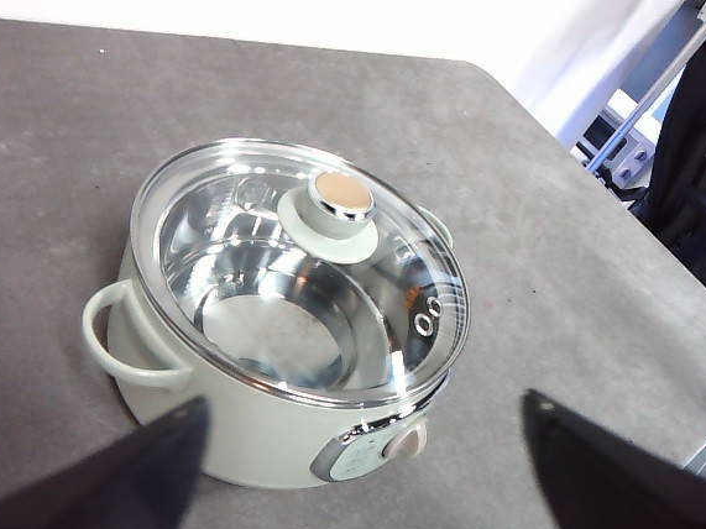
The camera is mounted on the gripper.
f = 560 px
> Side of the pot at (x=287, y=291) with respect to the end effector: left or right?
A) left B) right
A)
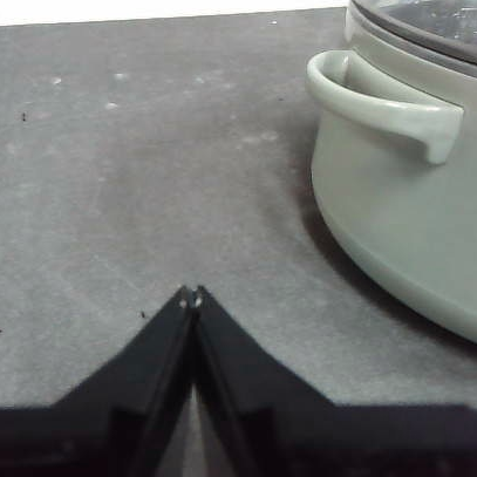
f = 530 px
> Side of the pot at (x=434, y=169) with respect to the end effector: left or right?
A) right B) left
A)
